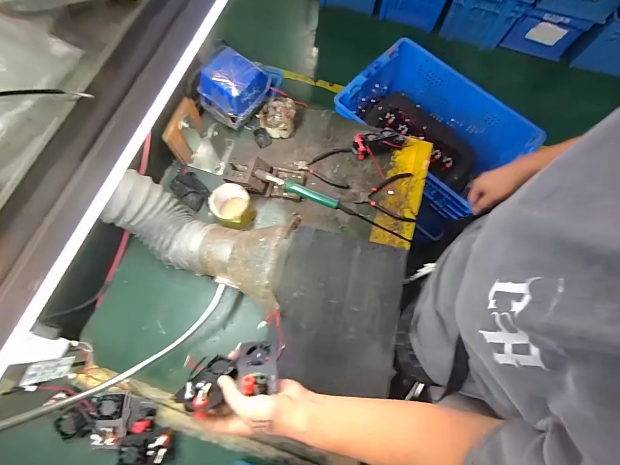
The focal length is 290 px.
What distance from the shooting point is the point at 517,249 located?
0.871 feet

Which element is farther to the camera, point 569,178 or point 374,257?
point 374,257

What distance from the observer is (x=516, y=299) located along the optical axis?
0.23 meters

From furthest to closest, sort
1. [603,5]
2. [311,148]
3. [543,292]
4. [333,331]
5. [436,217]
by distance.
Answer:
[603,5] > [436,217] > [311,148] > [333,331] > [543,292]

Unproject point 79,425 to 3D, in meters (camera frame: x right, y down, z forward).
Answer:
(-0.419, 0.351, 0.526)

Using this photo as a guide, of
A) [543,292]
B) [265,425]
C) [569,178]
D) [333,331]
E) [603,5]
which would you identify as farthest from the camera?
[603,5]

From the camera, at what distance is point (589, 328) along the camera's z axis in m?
0.17

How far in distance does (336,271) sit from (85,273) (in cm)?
50.4

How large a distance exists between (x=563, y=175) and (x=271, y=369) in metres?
0.42

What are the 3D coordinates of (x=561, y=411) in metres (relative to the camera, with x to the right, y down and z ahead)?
(0.182, 0.129, 0.209)

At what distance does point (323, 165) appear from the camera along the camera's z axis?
28.10 inches

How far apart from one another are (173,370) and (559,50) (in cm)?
244.9

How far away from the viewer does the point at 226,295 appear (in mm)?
621

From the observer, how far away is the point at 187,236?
55.3 centimetres

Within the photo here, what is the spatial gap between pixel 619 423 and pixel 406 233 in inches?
21.33

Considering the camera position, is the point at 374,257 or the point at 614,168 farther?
the point at 374,257

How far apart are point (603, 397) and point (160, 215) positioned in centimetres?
61.0

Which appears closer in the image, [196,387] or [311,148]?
[196,387]

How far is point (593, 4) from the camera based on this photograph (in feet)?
4.69

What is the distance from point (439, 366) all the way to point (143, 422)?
20.87 inches

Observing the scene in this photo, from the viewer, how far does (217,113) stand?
69.7cm

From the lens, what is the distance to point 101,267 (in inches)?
23.09

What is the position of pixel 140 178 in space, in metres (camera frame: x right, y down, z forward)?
(-0.323, -0.102, 0.549)
